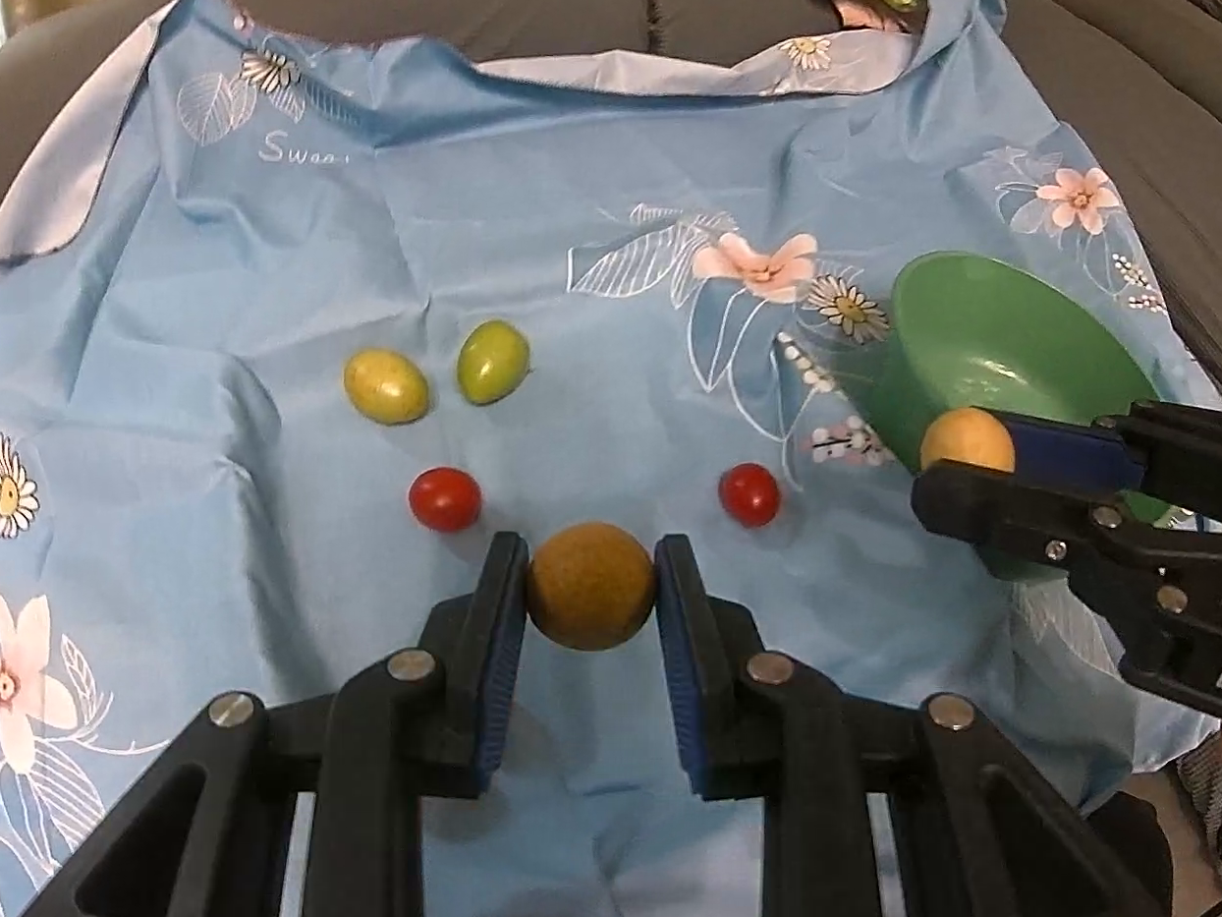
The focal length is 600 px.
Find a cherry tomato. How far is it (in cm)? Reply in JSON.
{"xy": [446, 496], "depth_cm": 24.3}
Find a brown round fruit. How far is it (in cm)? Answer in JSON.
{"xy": [593, 581], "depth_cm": 10.6}
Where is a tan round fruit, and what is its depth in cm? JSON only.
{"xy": [965, 434], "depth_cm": 12.5}
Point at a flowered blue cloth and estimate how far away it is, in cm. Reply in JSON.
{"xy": [140, 505], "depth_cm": 21.8}
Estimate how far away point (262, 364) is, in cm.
27.5
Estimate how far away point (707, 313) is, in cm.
33.9
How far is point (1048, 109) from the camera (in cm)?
58.5
